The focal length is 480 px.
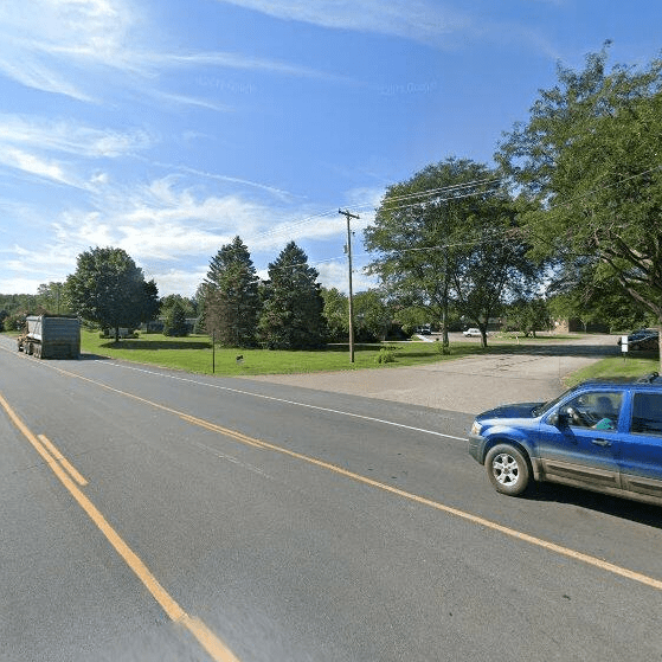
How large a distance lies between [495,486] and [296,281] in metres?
46.2

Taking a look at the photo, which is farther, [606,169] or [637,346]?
[637,346]

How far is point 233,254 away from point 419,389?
56.9 m

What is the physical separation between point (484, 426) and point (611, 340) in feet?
207

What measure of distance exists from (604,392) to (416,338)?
73.5 meters

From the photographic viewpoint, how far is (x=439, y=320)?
44.8 m

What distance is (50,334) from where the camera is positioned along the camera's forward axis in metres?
34.1

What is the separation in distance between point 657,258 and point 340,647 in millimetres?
20170

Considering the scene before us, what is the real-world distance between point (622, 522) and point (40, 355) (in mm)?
37326

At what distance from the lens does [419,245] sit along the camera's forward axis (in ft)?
138

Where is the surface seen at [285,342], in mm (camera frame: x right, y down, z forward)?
(-4841, 1242, 51000)

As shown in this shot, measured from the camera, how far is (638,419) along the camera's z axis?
17.8 ft

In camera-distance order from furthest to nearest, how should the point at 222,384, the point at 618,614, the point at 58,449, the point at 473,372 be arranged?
the point at 473,372 > the point at 222,384 > the point at 58,449 > the point at 618,614

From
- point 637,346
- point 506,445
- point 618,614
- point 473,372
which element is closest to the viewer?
point 618,614

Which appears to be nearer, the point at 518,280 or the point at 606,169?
the point at 606,169

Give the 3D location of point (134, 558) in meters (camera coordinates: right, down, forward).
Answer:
(-1.87, 2.16, 4.56)

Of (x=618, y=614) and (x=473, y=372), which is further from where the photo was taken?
(x=473, y=372)

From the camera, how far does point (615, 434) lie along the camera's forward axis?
5.53m

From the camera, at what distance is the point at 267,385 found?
20097 millimetres

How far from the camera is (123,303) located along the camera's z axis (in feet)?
175

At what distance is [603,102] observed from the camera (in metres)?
20.0

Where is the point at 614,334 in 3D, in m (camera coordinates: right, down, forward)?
(47.29, 0.55, 79.67)

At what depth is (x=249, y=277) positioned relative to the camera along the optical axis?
187 ft
